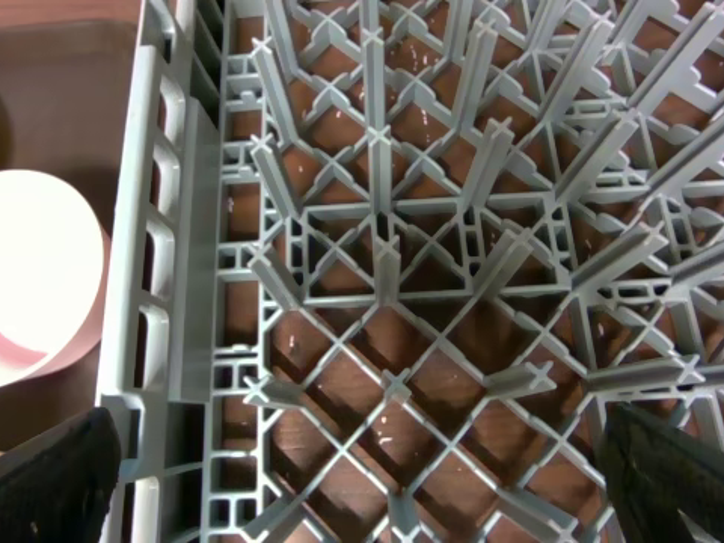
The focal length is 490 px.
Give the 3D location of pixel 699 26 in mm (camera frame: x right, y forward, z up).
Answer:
(162, 236, 118)

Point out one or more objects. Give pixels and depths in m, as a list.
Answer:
- large grey plastic dishwasher rack (477, 227): 0.280 m

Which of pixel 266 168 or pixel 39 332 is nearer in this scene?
pixel 266 168

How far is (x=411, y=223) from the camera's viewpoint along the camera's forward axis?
289 mm

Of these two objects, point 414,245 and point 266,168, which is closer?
point 266,168

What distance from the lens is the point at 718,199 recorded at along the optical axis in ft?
0.950

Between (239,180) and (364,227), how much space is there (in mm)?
85

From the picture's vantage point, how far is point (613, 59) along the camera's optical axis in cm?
31.3

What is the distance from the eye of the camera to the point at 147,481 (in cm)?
20.1

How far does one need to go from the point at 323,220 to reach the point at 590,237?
0.510ft

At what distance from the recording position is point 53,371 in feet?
0.832

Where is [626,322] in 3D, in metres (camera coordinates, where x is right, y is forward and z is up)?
(0.142, 0.266, -0.027)

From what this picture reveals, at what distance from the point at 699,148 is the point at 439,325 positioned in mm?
156

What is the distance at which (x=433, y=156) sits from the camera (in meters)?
0.303

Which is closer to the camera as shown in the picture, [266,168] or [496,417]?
[266,168]

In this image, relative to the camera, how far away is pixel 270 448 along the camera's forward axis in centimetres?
26.5

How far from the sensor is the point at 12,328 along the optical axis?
284mm

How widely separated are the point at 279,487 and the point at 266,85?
0.207m
